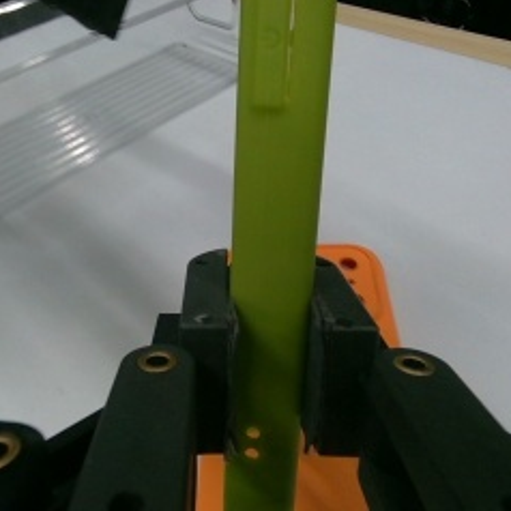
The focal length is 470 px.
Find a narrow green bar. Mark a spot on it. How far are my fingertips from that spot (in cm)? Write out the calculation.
Where the fingertips would meet: at (249, 280), depth ≈ 11.2 cm
Narrow green bar: at (284, 95), depth ≈ 7.3 cm
Ahead = object depth − fingertip depth = 7.3 − 11.2 = -3.9 cm
Right of the fingertips ≈ 0.2 cm
Down from the fingertips ≈ -3.1 cm
Distance = √(ahead² + right² + down²) = √((-3.9)² + 0.2² + (-3.1)²) = 5.0 cm
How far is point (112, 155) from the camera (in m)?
0.306
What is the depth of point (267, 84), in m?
0.072
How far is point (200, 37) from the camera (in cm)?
42.3
